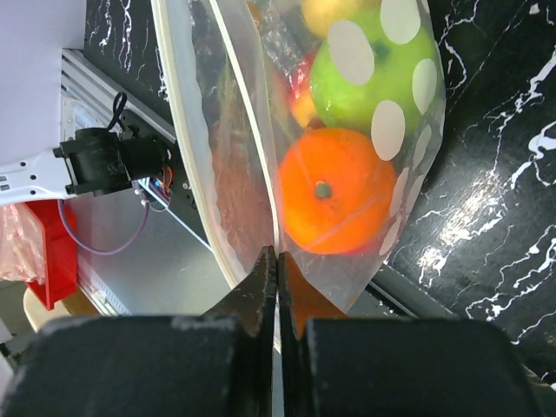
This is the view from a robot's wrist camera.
The scene depth at the spot at pixel (34, 243) is 0.77m.
The distance between the camera and the spot at pixel (145, 77) comes out to 0.52m.
The spot at pixel (43, 206) is at a depth of 0.75m.
The distance of the spot at pixel (40, 216) from the spot at pixel (173, 382) is about 0.88m.
The range offset of the spot at pixel (40, 216) beyond the spot at pixel (173, 382) is 0.71m.
